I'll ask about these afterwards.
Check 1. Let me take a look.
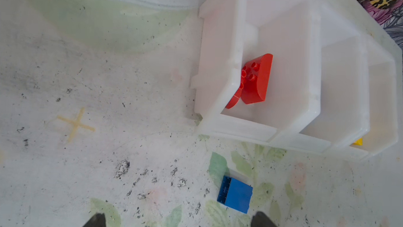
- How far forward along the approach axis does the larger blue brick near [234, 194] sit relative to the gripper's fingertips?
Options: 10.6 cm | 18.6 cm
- 10.6 cm
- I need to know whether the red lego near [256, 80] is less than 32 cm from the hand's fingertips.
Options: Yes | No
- Yes
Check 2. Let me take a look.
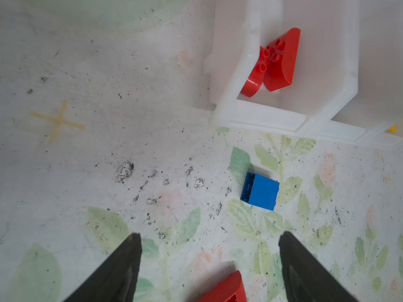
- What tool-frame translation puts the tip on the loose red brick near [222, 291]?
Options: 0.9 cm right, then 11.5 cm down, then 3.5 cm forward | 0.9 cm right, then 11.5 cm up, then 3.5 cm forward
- 0.9 cm right, then 11.5 cm down, then 3.5 cm forward
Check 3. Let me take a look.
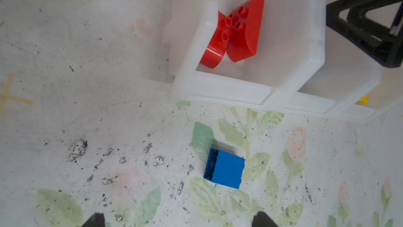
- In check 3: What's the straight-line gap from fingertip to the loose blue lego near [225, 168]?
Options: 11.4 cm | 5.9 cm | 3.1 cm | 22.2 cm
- 11.4 cm
